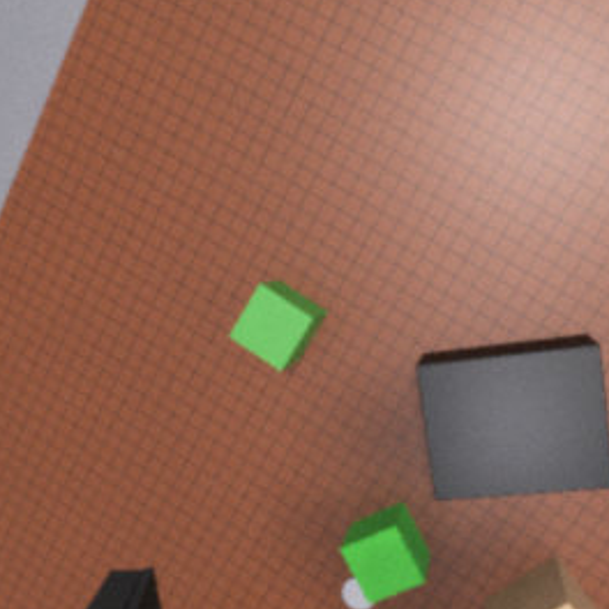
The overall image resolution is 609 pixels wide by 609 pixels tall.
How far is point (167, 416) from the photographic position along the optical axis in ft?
1.466

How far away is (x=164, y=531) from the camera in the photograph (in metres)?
0.456

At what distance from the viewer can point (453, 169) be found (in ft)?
1.249

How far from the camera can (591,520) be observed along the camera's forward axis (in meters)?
0.375

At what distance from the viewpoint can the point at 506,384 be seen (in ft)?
1.116

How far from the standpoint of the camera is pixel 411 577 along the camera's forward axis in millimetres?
369

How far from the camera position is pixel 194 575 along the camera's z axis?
45.2 cm

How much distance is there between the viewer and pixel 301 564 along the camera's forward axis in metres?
0.430
